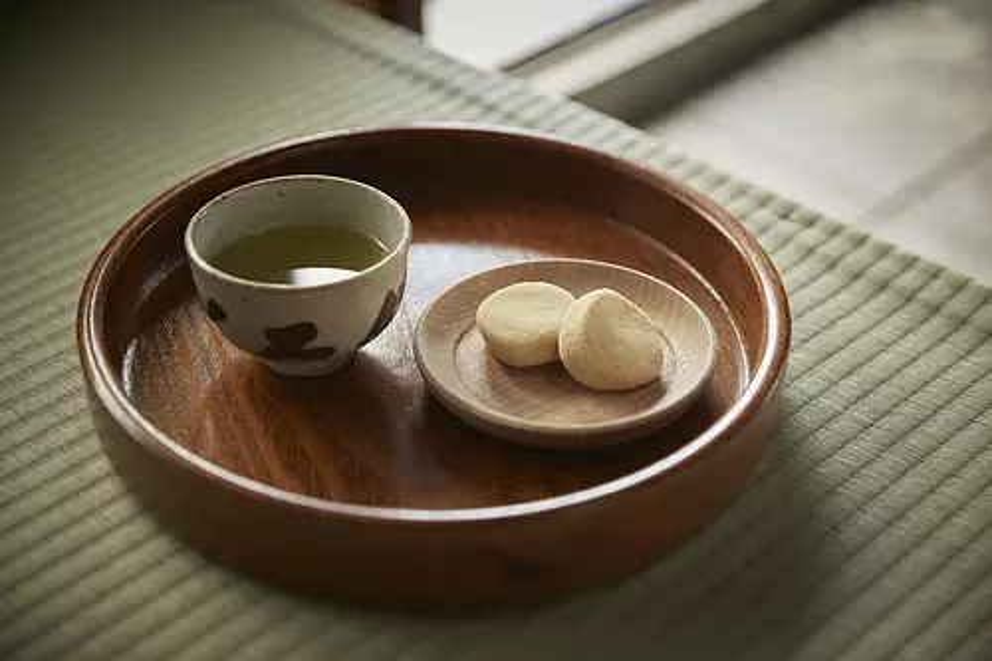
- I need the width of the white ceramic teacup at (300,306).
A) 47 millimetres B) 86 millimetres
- B
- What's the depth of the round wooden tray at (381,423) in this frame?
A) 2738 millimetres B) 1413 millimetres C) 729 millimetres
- C
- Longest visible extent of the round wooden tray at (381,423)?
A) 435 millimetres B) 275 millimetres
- B
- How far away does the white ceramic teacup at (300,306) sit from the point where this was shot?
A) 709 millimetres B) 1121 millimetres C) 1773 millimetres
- A
